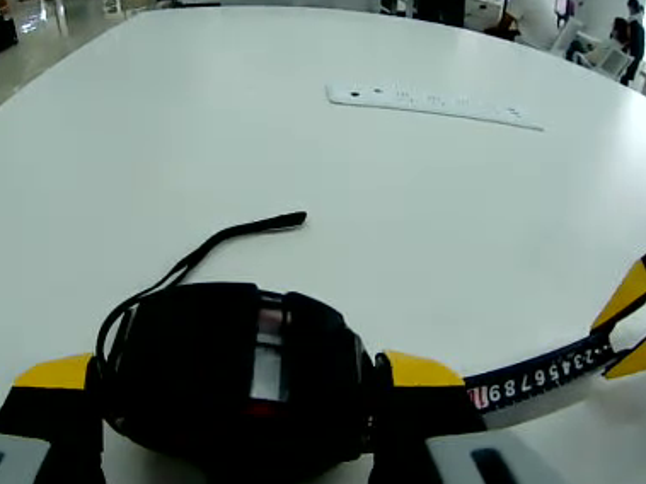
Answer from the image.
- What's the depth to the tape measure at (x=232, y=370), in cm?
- about 8.2 centimetres
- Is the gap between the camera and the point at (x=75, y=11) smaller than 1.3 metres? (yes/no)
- no
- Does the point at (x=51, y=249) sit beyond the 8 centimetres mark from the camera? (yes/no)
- yes
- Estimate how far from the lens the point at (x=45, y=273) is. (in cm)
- about 18.0 centimetres
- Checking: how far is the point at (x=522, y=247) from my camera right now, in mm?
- about 250 millimetres
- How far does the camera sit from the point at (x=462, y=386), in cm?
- about 9.6 centimetres
